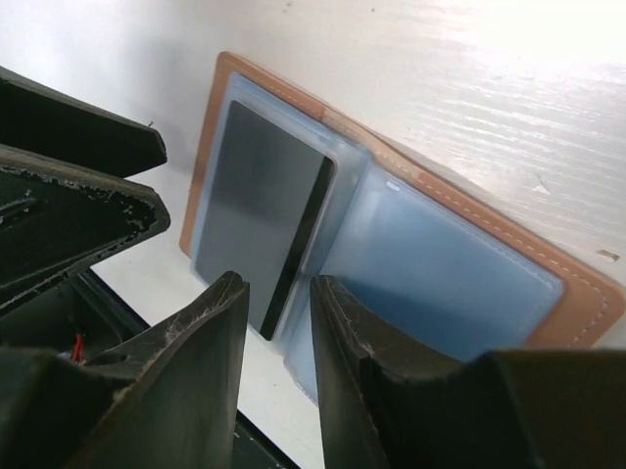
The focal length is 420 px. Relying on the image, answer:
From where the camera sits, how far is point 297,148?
0.481 ft

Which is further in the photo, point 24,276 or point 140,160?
point 140,160

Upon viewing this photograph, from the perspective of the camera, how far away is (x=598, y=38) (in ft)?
0.314

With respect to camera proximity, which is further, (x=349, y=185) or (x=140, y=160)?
(x=140, y=160)

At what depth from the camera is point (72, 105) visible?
0.158 m

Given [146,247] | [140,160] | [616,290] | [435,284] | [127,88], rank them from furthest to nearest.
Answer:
[146,247], [127,88], [140,160], [435,284], [616,290]

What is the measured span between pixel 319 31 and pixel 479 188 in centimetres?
7.5

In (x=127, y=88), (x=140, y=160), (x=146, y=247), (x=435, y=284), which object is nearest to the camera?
(x=435, y=284)

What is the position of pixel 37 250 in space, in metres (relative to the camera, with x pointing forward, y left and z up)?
(0.116, 0.079, -0.005)

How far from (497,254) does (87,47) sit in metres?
0.272

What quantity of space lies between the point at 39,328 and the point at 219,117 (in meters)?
0.254

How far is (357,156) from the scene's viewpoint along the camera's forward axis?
0.137 meters

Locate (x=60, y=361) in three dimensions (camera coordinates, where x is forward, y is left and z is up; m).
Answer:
(0.032, 0.020, -0.010)

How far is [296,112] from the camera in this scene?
0.151 metres

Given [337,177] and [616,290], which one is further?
[337,177]

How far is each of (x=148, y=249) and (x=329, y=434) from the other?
0.623 ft

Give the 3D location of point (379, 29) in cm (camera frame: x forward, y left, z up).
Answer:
(12.8, -2.0, 6.2)

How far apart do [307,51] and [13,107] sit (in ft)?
0.368

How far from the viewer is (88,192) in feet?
0.377

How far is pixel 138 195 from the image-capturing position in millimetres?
122

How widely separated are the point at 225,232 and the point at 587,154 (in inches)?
5.18

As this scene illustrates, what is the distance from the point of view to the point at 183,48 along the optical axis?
0.632 feet

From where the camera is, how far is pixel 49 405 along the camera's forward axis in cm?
3.1
